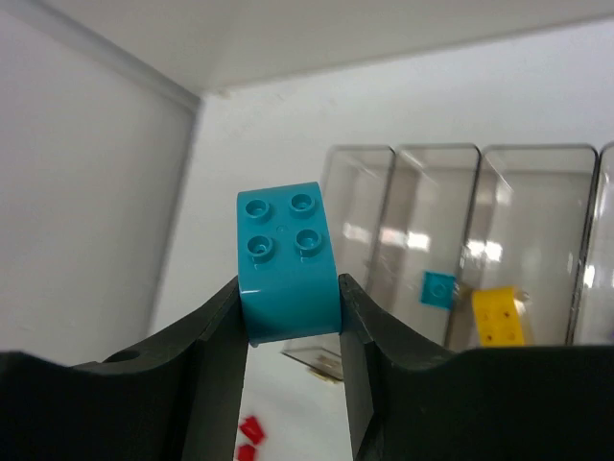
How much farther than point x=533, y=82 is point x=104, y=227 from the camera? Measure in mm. 326 millimetres
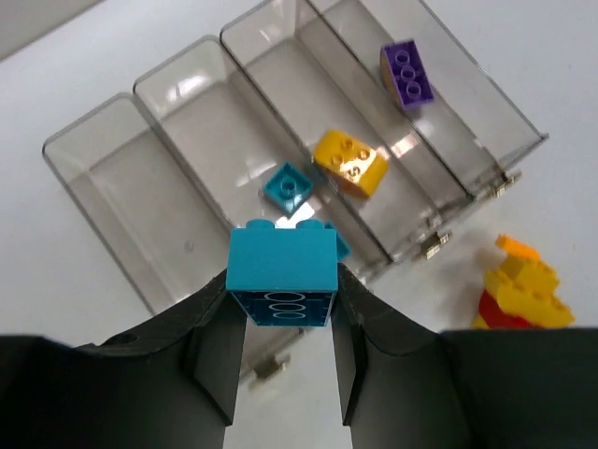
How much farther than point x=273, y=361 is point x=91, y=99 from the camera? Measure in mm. 65 millimetres
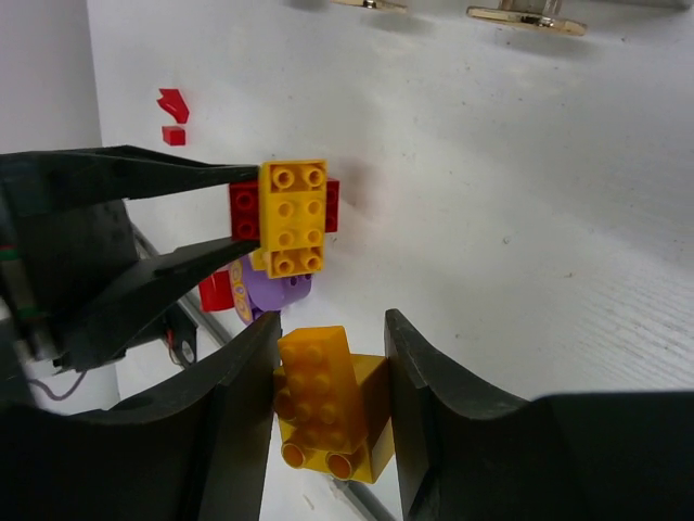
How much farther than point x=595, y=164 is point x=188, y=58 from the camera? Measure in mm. 225 millimetres
